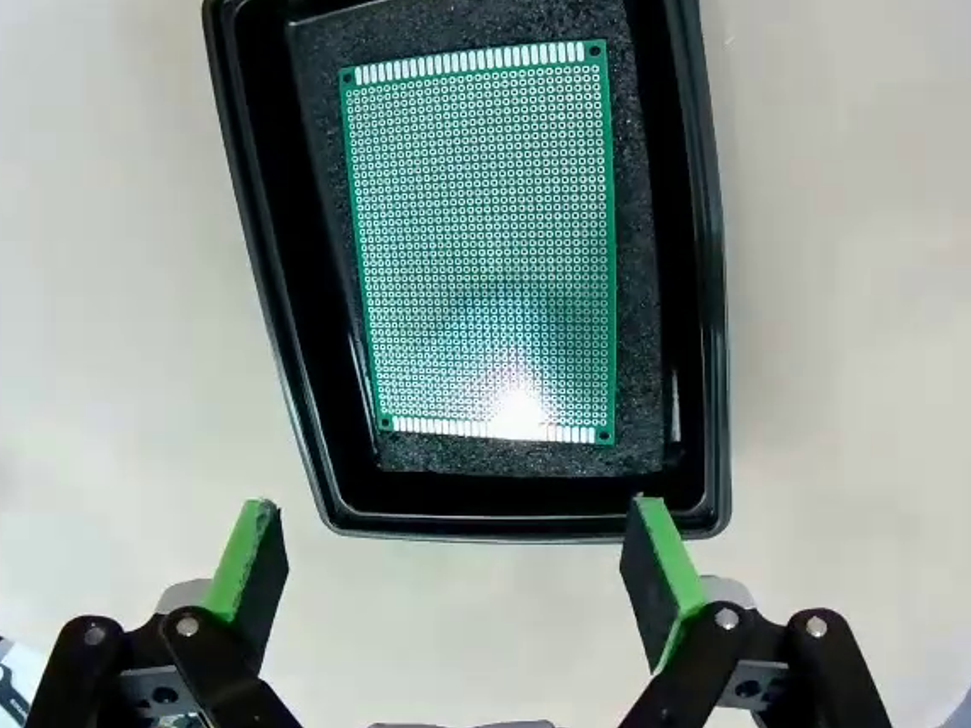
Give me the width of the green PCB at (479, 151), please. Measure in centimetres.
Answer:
Around 7.8 centimetres across.
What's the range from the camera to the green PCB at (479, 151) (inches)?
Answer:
Depth: 6.7 inches.
